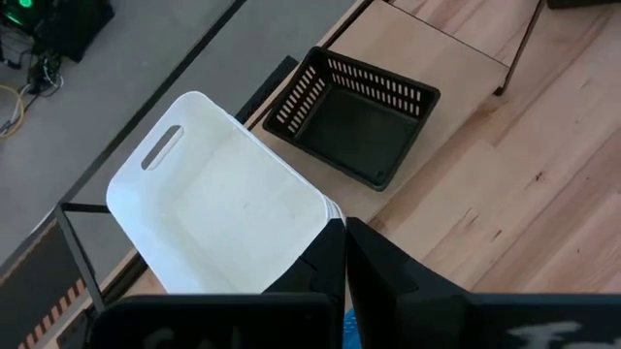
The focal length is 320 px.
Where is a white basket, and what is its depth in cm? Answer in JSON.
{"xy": [220, 213], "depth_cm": 33.4}
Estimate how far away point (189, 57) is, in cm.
184.1
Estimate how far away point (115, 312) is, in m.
0.036
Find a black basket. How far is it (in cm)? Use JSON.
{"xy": [350, 112], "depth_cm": 38.4}
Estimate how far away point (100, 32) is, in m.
2.237
